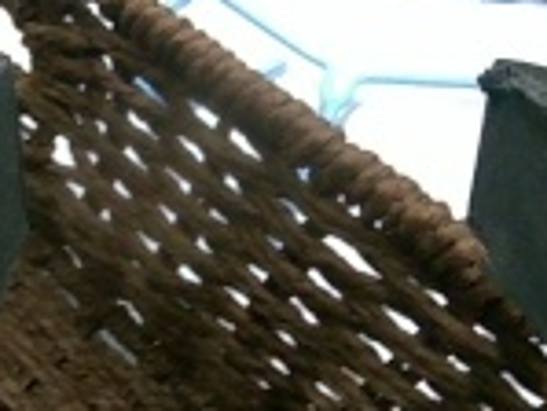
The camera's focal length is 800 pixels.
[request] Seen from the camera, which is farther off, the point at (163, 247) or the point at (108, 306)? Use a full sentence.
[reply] From the camera's viewpoint, the farther of the point at (163, 247) and the point at (108, 306) is the point at (108, 306).
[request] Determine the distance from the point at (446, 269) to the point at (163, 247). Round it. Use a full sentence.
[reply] As the crow flies, the point at (446, 269) to the point at (163, 247) is 3 inches.
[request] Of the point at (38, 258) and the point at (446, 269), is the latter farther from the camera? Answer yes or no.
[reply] no
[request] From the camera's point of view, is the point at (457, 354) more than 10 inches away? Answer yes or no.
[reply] no
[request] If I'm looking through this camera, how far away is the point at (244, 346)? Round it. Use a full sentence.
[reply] From the lens, the point at (244, 346) is about 7 inches away.
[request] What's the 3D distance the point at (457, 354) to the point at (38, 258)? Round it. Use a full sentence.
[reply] Between the point at (457, 354) and the point at (38, 258), the distance is 6 inches.
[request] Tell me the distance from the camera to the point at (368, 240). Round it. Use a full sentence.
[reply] The estimated depth of the point at (368, 240) from the camera is 6 inches.
